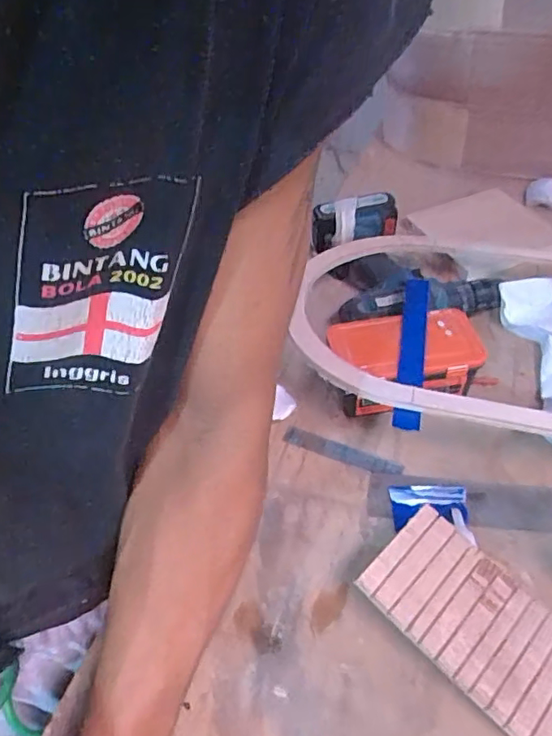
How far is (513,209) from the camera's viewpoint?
0.834 metres

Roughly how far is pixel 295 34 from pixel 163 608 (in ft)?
1.004

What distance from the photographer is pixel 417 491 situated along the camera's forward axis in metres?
0.532

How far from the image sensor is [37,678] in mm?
536

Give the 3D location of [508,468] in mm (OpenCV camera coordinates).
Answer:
(213, 92, 530)

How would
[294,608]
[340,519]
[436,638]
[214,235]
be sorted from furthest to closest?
[340,519]
[294,608]
[436,638]
[214,235]

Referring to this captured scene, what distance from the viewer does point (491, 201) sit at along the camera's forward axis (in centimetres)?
84.8

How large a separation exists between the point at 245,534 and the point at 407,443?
10.10 inches

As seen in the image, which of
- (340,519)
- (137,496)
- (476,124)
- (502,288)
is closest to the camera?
(137,496)

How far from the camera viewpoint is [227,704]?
0.419 metres

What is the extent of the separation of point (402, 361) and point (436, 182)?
460 millimetres

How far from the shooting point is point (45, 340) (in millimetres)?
261

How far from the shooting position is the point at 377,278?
718 millimetres

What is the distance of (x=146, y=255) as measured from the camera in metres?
0.247

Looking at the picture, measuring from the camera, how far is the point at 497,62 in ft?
2.725

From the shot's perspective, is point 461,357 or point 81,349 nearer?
point 81,349

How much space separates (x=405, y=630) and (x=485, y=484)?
16.7 cm

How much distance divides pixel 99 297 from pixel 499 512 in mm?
402

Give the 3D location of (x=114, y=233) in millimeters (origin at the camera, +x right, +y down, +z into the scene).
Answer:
(-65, -54, 231)

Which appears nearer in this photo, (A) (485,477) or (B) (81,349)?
(B) (81,349)

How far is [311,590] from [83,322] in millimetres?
313

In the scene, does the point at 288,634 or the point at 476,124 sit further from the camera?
the point at 476,124

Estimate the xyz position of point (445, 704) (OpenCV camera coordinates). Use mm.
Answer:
(117, 232, 400)
